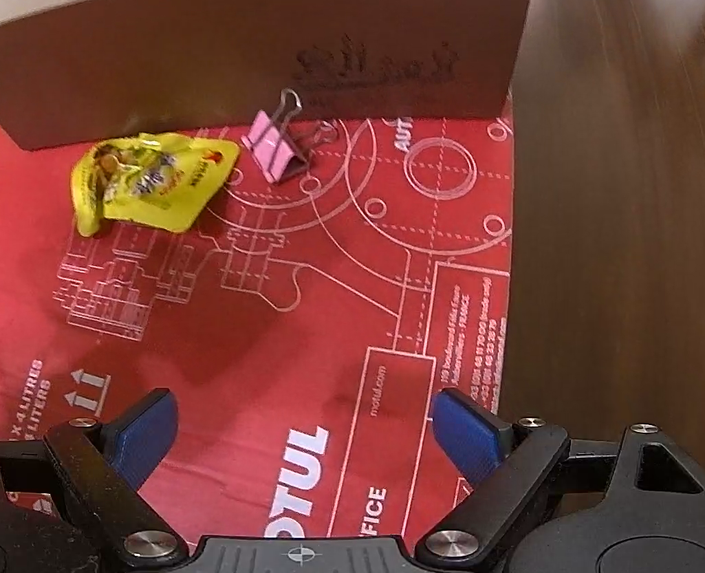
From the camera's viewpoint, the farther of point x=107, y=88 and point x=558, y=24 is point x=558, y=24.
The distance between the camera and point x=342, y=433 comes out to 22.9 cm.
The distance between the camera and point x=113, y=490 comes out to 6.7 cm.
Point x=435, y=468 sits 22.0 cm from the camera.
Taking depth into account, point x=107, y=88 and point x=342, y=433 are 22.8 cm apart.
